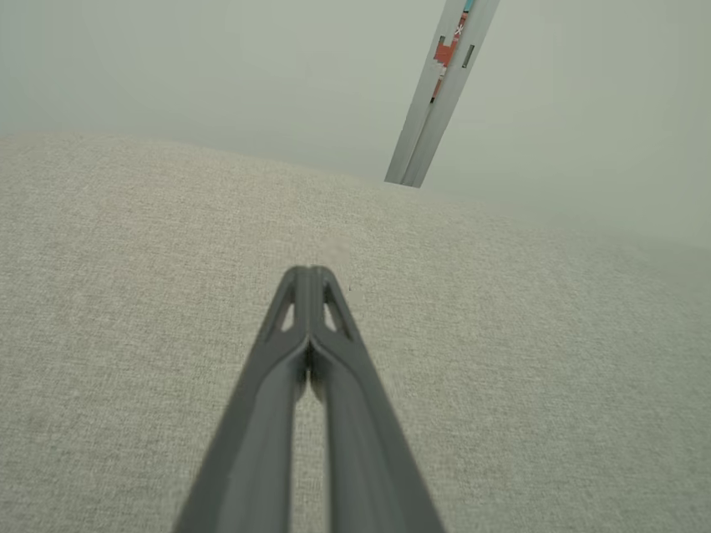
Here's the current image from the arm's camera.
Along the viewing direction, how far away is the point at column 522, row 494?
Approximately 8.0 inches.
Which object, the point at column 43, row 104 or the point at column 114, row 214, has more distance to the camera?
The point at column 43, row 104.
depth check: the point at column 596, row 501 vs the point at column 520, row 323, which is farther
The point at column 520, row 323.
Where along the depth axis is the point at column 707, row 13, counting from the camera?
Approximately 26.9 inches.
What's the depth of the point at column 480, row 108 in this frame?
Approximately 28.9 inches.
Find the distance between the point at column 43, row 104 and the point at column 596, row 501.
Approximately 34.3 inches.
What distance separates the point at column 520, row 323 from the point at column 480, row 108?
Approximately 21.4 inches.
